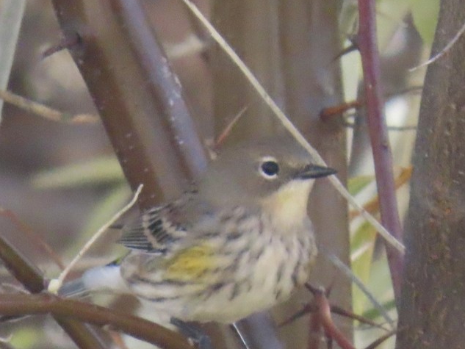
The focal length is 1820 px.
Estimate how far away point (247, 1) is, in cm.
75.0
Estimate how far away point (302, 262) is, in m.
0.795
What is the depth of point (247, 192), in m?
0.865
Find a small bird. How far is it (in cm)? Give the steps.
Position in the image: (222, 239)
Edges: (63, 294), (333, 170)
Span in the image = √((333 - 63)² + (294 - 170)²) = 297 px
Physical span ≈ 13.7 cm
Distance from the camera = focal length × physical span / span in the image = 1820 × 13.7 / 297 = 84.0 cm
